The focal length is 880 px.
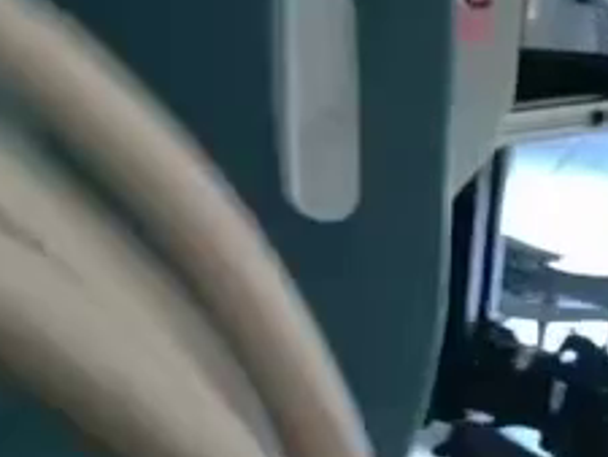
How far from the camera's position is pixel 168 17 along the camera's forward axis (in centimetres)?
16.5

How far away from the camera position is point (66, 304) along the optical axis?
6.6 cm

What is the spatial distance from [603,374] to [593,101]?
0.224 metres

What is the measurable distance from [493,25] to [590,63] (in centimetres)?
18.5

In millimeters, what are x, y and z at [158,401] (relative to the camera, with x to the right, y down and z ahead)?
(-12, 14, 67)

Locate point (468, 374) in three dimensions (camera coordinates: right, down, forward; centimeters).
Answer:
(12.8, 11.5, 68.6)

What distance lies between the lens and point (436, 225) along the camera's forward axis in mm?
151

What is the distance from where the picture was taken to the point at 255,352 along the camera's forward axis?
0.261 feet

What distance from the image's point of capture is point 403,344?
0.157 meters

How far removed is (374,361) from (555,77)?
426mm

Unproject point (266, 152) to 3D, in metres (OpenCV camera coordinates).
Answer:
(-0.008, -0.014, 0.170)

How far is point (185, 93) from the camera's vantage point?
171 millimetres

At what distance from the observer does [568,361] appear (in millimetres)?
661

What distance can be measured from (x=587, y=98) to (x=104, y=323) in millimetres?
512

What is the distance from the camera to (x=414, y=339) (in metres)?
0.157

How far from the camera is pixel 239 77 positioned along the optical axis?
0.166m
